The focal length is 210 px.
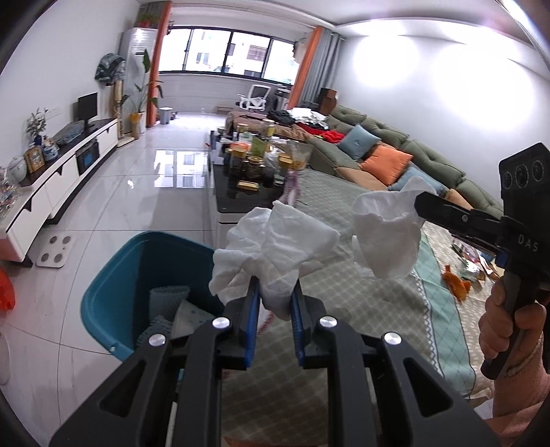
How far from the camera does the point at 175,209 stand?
4.399 feet

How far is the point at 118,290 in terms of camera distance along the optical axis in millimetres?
241

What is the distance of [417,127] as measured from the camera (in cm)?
169.5

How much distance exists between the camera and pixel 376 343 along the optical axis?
0.067m

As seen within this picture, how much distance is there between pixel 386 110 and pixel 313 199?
8.476ft

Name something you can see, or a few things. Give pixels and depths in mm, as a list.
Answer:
- teal bin [103,303]: 205 mm
- crumpled white tissue [275,248]: 118 mm
- cloth-covered counter [361,309]: 195 mm

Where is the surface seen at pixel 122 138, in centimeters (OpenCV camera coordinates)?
(-198.2, -117.0, 202.7)

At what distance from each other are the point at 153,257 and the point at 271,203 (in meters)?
0.676

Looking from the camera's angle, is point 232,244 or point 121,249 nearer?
point 232,244

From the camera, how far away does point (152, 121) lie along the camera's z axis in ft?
8.505

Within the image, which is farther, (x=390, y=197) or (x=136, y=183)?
(x=136, y=183)

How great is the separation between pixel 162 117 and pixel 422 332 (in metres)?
3.867

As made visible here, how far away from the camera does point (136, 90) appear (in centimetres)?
192.5

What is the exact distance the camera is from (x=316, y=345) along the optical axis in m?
0.069

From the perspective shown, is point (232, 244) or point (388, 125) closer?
point (232, 244)

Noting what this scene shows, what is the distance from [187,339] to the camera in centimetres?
7.0

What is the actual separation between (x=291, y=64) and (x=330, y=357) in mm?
5157

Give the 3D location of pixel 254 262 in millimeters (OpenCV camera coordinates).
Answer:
(-12, 18, 116)
